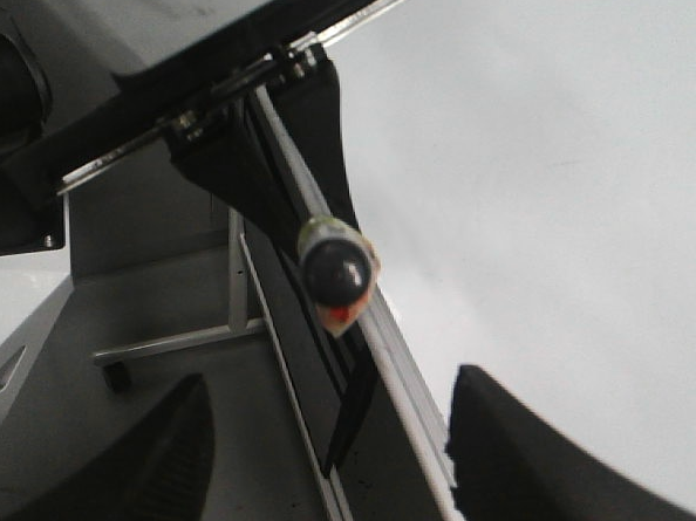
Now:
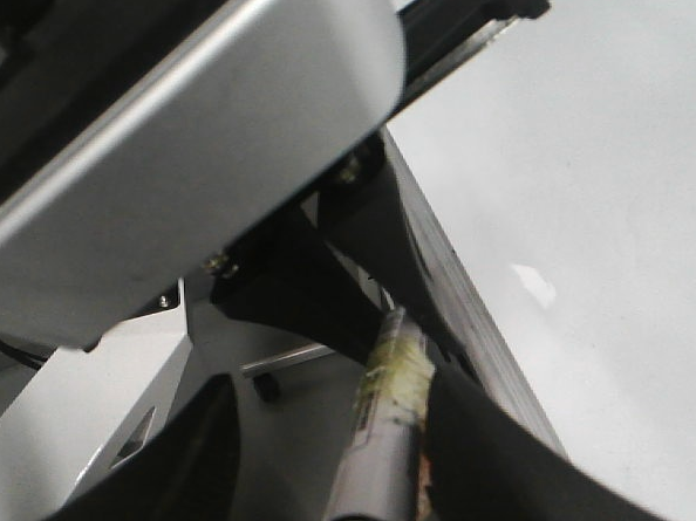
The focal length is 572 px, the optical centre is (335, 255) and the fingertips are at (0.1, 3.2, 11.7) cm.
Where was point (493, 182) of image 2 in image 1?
[375, 156]
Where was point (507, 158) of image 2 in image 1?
[387, 139]
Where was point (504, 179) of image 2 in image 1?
[383, 155]
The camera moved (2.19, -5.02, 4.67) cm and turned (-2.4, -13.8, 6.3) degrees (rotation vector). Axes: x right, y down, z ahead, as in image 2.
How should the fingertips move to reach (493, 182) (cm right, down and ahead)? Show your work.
In image 1: (375, 156)
Lens distortion: small
Corrected for the turn = (375, 156) rotated by (2.4, 13.8, -6.3) degrees = (506, 114)
Parallax in y = 114 - 182 = -68 px
Pixels from centre = 114 - 255 = -141 px
Depth = (focal length × move down - pixels from centre × move ahead) / parallax = (572 × (-5.02) - (-141) × 4.67) / (-68) = (-2871.44 - (-658.47)) / (-68) = -2212.97 / (-68) = 32.5 cm
Right of the camera = (x - centre x) × depth / focal length = (493 - 335) × 32.5 / 572 = 9.0 cm
Down from the camera = (y - centre y) × depth / focal length = (182 - 255) × 32.5 / 572 = -4.1 cm
Offset = (right, down, depth) - fingertips = (9.0, -4.1, 32.5) - (0.1, 3.2, 11.7) = (8.9, -7.3, 20.8) cm
Would the fingertips close on that exact spot? no
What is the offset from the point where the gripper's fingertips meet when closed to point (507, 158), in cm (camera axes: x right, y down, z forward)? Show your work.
In image 1: (387, 139)
Lens distortion: small
Corrected for the turn = (387, 139) rotated by (2.4, 13.8, -6.3) degrees = (517, 94)
Parallax in y = 94 - 158 = -64 px
Pixels from centre = 94 - 255 = -161 px
Depth = (focal length × move down - pixels from centre × move ahead) / parallax = (572 × (-5.02) - (-161) × 4.67) / (-64) = (-2871.44 - (-751.87)) / (-64) = -2119.57 / (-64) = 33.1 cm
Right of the camera = (x - centre x) × depth / focal length = (507 - 335) × 33.1 / 572 = 10.0 cm
Down from the camera = (y - centre y) × depth / focal length = (158 - 255) × 33.1 / 572 = -5.6 cm
Offset = (right, down, depth) - fingertips = (10.0, -5.6, 33.1) - (0.1, 3.2, 11.7) = (9.9, -8.8, 21.4) cm
Would the fingertips close on that exact spot? no
